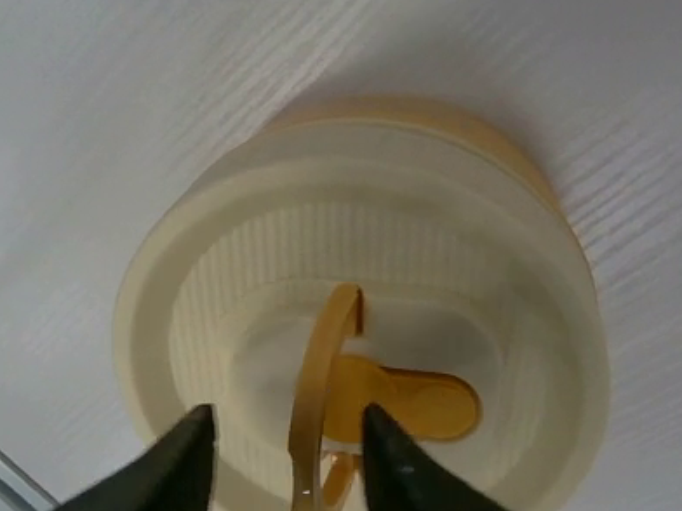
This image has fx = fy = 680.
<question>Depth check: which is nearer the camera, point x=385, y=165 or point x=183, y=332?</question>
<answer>point x=385, y=165</answer>
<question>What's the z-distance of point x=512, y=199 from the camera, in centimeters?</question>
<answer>about 13.8 cm</answer>
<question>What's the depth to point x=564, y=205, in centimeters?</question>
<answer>about 19.6 cm</answer>
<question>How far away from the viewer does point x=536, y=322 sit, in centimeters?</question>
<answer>about 14.2 cm</answer>
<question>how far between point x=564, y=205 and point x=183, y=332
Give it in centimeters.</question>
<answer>about 11.1 cm</answer>
